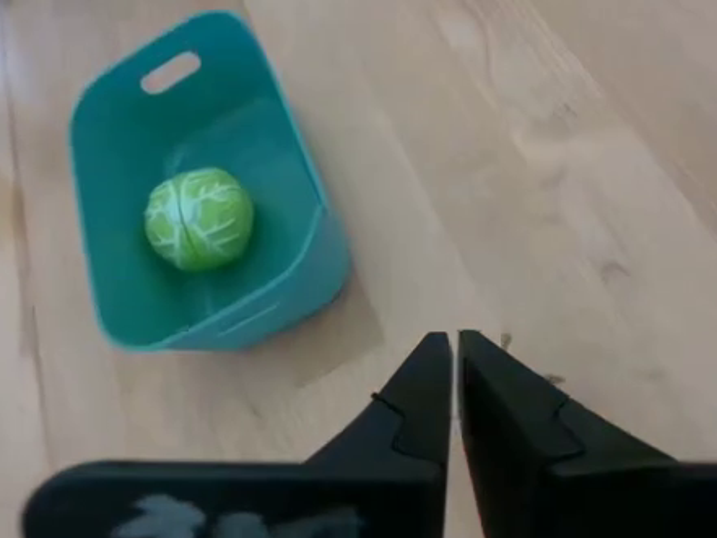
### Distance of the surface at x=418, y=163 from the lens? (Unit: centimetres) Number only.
24.5

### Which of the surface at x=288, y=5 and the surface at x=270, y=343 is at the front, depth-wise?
surface at x=270, y=343

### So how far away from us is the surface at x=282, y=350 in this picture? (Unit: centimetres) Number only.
24.1

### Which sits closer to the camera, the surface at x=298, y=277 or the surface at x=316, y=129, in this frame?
surface at x=298, y=277

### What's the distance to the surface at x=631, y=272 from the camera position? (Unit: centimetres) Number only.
19.6

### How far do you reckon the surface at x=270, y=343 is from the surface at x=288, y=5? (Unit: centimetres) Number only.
19.9

